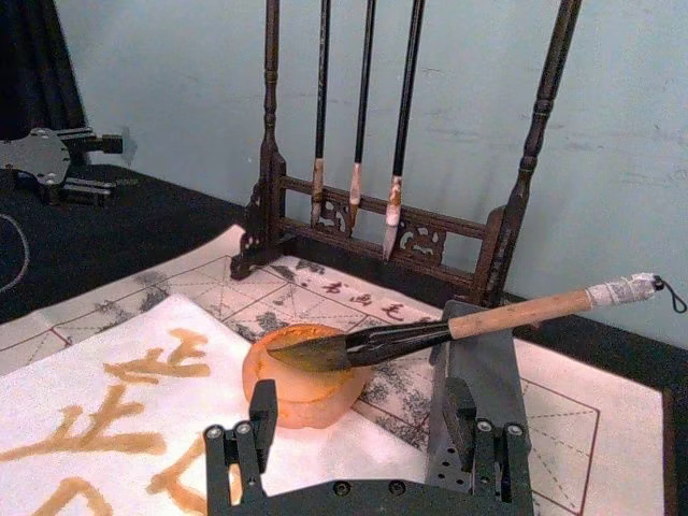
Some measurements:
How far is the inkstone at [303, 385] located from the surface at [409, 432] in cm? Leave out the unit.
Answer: 7.9
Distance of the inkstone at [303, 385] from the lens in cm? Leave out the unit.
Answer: 30.2
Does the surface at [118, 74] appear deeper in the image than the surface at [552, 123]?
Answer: yes
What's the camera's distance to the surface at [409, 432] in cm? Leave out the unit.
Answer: 28.4
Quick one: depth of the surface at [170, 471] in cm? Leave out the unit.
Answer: 25.3
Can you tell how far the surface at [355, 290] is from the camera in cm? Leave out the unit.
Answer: 45.4
